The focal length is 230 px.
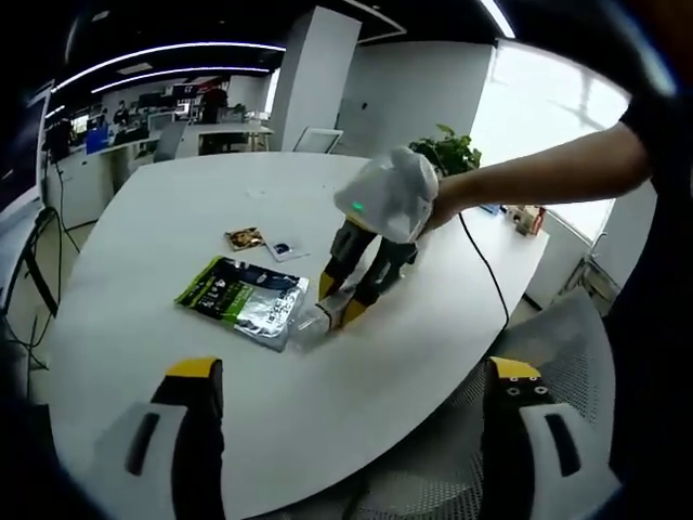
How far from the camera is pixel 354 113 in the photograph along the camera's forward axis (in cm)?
321.0

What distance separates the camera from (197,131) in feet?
5.599

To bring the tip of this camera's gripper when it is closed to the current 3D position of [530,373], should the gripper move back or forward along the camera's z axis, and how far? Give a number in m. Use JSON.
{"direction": "back", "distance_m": 0.052}

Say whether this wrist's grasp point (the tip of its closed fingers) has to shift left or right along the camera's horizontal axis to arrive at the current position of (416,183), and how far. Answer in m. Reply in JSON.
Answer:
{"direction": "right", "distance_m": 0.049}

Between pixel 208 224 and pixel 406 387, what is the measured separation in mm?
438

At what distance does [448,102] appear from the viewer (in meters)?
2.098

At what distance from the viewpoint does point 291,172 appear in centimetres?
76.6

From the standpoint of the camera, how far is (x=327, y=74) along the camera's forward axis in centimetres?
224.1

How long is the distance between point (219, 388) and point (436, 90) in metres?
3.210

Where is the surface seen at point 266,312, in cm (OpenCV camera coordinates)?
(-10.2, 6.4, 26.0)

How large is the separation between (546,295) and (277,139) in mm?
3720

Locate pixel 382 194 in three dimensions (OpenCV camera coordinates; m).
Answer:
(0.024, -0.049, 0.167)

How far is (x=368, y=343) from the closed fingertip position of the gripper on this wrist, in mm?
150

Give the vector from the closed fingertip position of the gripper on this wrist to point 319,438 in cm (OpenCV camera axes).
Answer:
(-2.5, 11.1, 3.5)

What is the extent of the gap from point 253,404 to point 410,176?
238mm

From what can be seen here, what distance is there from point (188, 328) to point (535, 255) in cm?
112.0

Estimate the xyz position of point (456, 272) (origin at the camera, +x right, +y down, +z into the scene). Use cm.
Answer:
(22.4, 2.8, 45.1)

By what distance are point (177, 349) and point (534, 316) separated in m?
0.509

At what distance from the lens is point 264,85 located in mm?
3978

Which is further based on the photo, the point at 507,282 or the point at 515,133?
the point at 515,133

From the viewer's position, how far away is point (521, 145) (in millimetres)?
1663

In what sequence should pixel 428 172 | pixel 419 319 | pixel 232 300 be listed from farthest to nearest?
1. pixel 419 319
2. pixel 232 300
3. pixel 428 172

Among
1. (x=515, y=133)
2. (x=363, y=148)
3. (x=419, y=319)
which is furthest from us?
(x=363, y=148)

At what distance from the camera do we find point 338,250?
26.4cm

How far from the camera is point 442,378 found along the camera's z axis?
23.6cm

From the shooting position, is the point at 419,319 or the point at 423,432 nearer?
the point at 423,432

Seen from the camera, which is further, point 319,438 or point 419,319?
point 419,319
